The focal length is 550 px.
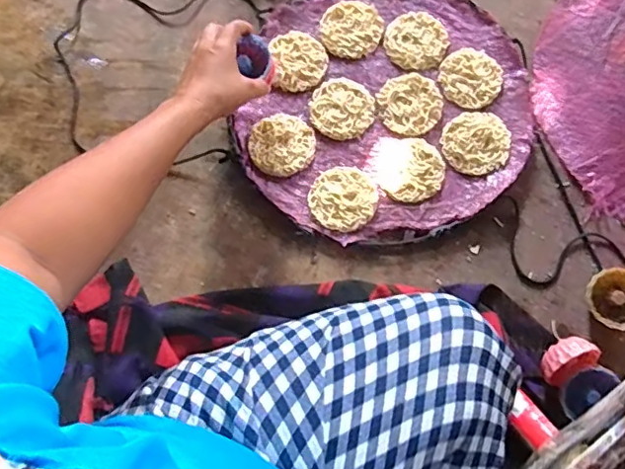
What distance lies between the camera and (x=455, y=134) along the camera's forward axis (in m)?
0.63

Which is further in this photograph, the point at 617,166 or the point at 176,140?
the point at 617,166

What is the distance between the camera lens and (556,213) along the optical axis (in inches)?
24.33

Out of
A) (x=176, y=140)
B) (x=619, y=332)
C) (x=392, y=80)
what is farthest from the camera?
(x=392, y=80)

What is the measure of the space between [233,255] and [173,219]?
0.08m

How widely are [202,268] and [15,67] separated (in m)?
0.35

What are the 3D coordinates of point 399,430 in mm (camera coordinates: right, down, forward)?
(69, 150, 435)

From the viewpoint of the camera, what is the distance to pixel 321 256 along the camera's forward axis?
629mm

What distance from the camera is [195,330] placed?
0.60 metres

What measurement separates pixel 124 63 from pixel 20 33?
0.14 meters

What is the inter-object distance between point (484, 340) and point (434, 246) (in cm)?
16.9

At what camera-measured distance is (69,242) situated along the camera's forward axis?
0.42 metres

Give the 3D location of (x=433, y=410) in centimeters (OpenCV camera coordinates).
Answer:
(9.7, 13.6, 43.8)

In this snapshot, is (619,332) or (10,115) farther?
(10,115)

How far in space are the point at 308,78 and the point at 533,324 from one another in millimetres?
386

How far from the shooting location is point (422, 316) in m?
0.48

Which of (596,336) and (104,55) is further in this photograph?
(104,55)

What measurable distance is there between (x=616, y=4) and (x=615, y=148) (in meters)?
0.18

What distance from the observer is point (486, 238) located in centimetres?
62.3

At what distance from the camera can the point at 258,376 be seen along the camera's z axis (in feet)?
1.56

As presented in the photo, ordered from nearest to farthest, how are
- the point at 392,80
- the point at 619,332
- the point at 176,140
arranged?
1. the point at 176,140
2. the point at 619,332
3. the point at 392,80

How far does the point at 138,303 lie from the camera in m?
0.61

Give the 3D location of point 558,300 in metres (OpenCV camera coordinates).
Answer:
(0.278, 0.074, 0.608)
